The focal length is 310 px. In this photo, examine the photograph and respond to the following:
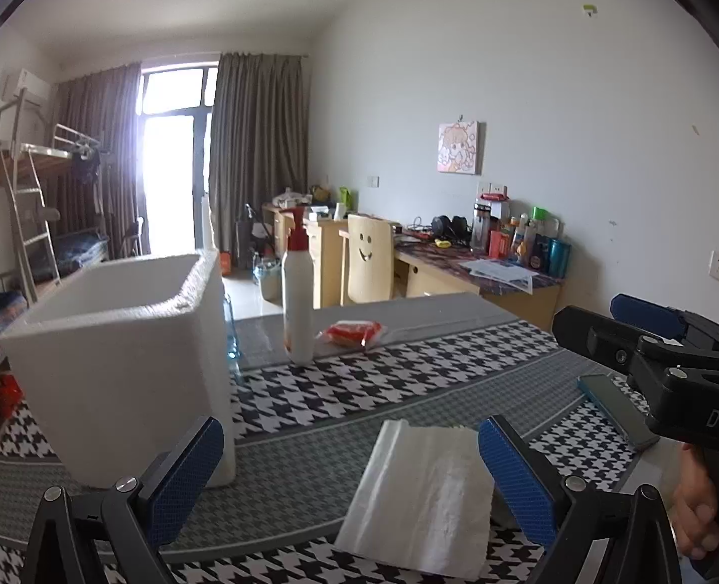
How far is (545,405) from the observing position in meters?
0.33

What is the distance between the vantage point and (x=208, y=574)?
12.3 centimetres

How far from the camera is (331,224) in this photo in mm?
1882

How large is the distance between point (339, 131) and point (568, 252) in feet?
7.94

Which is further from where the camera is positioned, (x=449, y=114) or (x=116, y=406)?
(x=449, y=114)

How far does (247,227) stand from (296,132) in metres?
1.40

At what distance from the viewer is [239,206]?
11.088 feet

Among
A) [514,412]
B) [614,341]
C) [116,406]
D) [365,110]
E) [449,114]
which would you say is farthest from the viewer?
[365,110]

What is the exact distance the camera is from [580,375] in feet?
1.30

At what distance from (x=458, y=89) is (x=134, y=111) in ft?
11.03

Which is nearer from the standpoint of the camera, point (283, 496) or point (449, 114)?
point (283, 496)

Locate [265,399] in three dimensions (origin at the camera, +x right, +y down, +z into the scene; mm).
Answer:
(-106, 118, 320)

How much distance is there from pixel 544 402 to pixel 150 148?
408.3 cm

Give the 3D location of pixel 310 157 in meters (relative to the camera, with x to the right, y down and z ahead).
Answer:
(-0.580, -1.647, 3.490)

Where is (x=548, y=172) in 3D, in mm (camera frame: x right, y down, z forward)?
(797, -532, 1070)

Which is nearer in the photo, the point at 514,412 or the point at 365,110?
the point at 514,412

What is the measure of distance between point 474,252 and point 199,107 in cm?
357.9

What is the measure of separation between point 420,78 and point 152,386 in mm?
2142

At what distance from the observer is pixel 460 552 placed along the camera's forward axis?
0.14 m

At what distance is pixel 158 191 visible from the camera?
9.758 feet

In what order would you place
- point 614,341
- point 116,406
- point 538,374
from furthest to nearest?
1. point 538,374
2. point 116,406
3. point 614,341

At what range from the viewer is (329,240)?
6.180 feet

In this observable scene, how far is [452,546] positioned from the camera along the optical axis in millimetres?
142
